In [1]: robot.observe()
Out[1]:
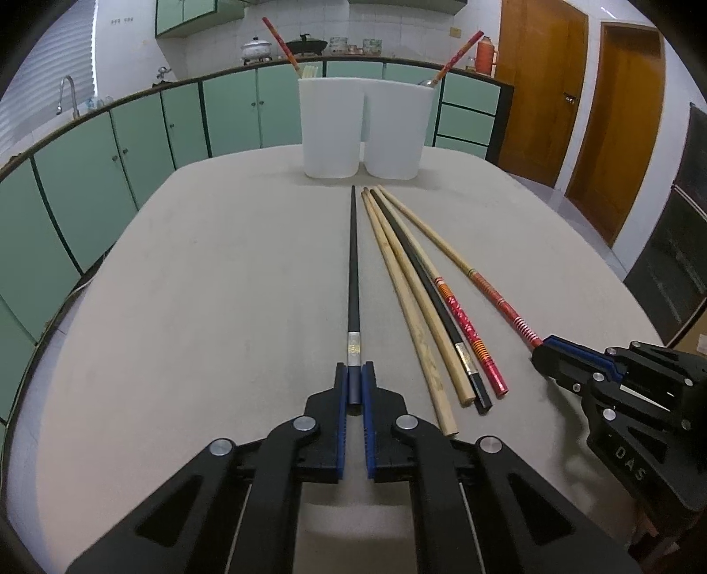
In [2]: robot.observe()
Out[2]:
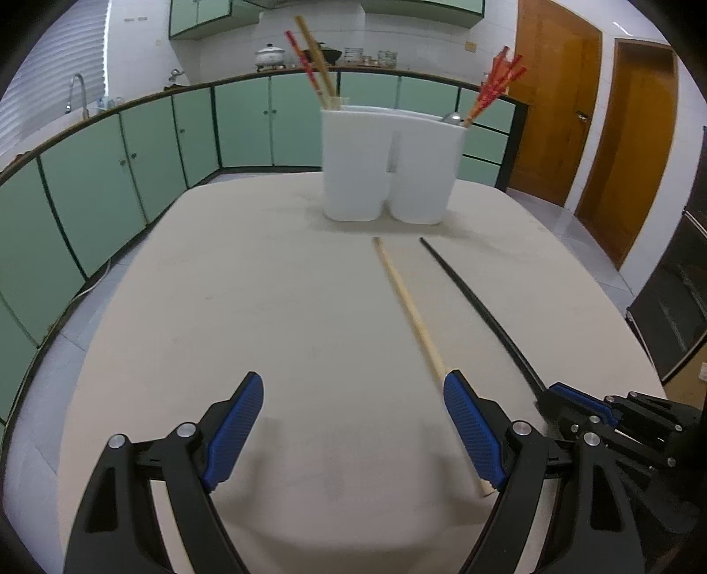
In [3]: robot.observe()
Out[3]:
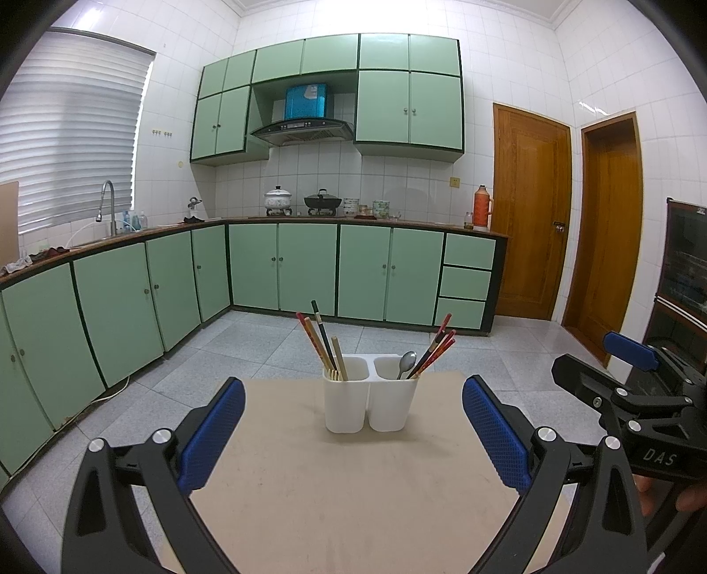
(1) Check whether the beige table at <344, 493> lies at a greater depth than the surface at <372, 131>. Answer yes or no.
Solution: no
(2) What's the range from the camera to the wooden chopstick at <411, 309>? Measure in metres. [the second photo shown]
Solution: About 0.201 m.
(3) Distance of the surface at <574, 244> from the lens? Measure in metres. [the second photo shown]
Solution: 1.413 m.
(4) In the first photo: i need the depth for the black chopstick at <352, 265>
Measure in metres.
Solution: Approximately 0.183 m.
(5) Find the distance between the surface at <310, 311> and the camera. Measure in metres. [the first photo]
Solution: Approximately 0.159 m.
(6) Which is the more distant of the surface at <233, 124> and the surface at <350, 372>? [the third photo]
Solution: The surface at <233, 124> is further away.
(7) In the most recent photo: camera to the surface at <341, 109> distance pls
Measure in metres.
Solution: I'd say 1.982 m.
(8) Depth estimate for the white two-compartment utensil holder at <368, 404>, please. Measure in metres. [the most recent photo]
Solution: Approximately 0.422 m.
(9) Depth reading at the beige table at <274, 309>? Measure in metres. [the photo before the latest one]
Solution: Around 0.194 m.
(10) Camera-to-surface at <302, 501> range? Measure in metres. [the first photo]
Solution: I'd estimate 0.088 m.
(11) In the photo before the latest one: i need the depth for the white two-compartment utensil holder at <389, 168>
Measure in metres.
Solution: It's 0.251 m away.
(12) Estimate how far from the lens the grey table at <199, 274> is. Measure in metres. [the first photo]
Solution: 0.178 m from the camera.
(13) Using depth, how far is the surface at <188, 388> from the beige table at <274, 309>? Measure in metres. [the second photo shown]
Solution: 0.085 m or so.
